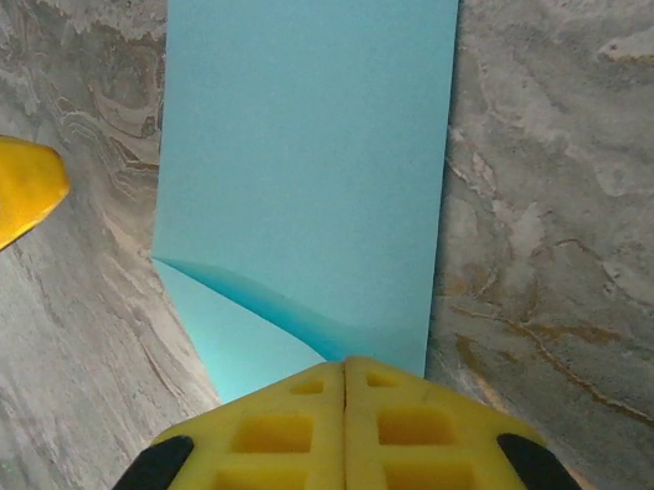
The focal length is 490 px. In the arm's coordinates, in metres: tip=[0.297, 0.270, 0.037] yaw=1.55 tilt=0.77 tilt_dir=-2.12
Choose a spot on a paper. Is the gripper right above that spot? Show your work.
Paper: at (312, 10)
Going straight down, the gripper lands at: (402, 352)
Gap right in the image: about -0.023 m
Gap up in the image: about 0.079 m
Image right, in the arm's axes = (cos(yaw), sin(yaw)) = (cos(1.55), sin(1.55)) = (0.021, 1.000)
Image up, in the arm's axes = (-sin(yaw), cos(yaw)) = (-1.000, 0.021)
Move = gap right * image right + gap up * image up = -0.023 * (0.021, 1.000) + 0.079 * (-1.000, 0.021) = (-0.079, -0.021) m
New position = tip + move = (0.297, 0.270) + (-0.079, -0.021) = (0.218, 0.249) m
Length of the move = sqrt((-0.079)^2 + (-0.021)^2) = 0.082 m
Lined up (within 0.02 m)? 0.082 >= 0.02, so no
